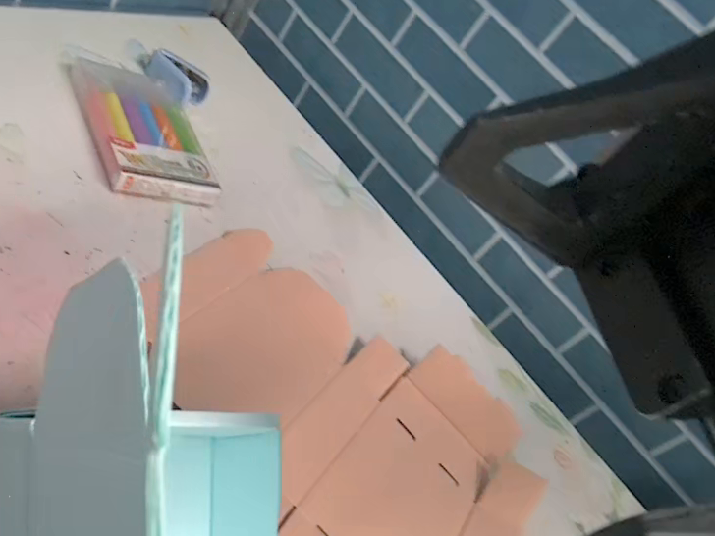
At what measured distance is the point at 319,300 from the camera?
0.581 meters

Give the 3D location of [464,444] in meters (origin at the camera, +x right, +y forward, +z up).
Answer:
(0.084, 0.587, -0.140)

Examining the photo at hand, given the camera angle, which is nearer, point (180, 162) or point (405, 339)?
point (180, 162)

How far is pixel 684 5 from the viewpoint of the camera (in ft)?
2.341

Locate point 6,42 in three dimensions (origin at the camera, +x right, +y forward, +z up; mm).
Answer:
(-302, 559, 187)

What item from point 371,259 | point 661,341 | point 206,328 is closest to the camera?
point 661,341

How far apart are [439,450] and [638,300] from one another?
1.184 feet

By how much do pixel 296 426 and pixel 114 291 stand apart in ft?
1.160

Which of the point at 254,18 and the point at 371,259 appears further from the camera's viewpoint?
the point at 254,18

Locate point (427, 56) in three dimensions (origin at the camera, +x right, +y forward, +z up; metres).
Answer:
(0.060, 0.822, 0.202)

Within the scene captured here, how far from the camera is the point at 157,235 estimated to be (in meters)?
0.518

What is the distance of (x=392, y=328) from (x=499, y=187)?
45.4 cm

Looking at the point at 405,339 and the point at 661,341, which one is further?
the point at 405,339

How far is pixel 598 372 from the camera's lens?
787mm

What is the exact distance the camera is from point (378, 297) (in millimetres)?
664

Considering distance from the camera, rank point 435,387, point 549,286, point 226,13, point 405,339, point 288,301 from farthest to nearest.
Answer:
point 226,13 → point 549,286 → point 405,339 → point 435,387 → point 288,301

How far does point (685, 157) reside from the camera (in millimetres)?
213

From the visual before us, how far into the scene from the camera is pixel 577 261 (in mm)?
237

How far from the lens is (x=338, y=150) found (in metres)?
0.889

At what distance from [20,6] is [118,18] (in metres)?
0.101

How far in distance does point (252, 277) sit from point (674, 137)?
1.269 ft

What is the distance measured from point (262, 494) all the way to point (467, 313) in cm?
50.8

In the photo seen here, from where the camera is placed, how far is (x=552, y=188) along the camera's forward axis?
0.225 metres
